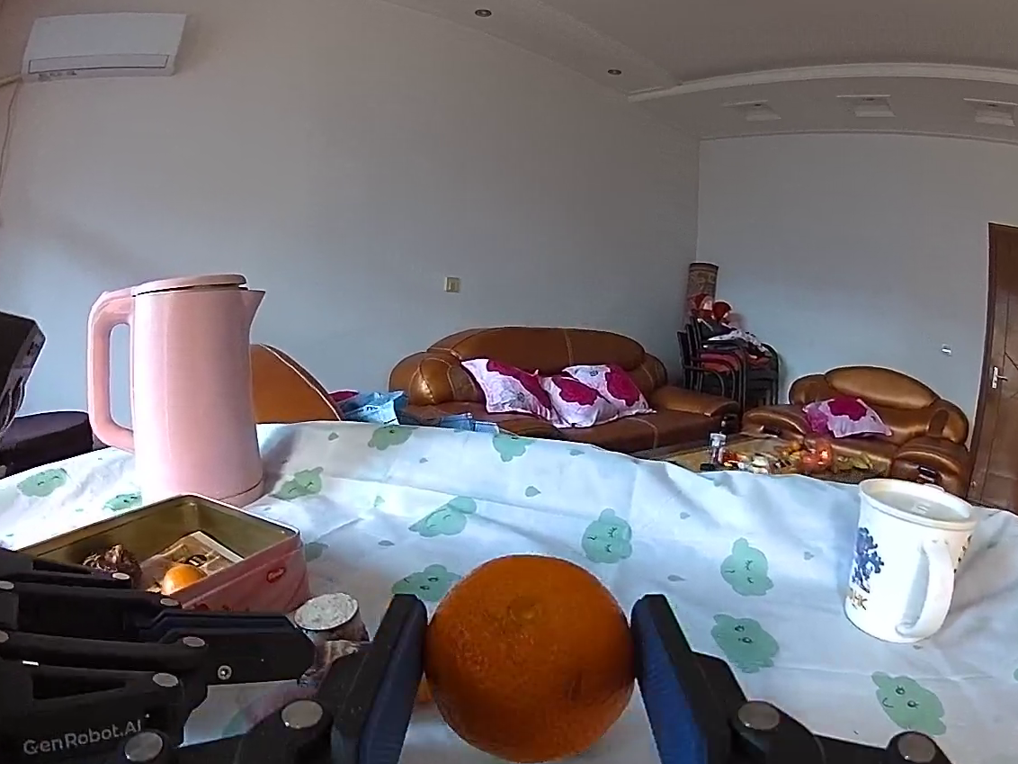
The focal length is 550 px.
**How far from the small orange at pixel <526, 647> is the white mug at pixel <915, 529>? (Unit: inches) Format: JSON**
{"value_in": 12}

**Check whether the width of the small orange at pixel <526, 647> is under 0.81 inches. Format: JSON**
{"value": false}

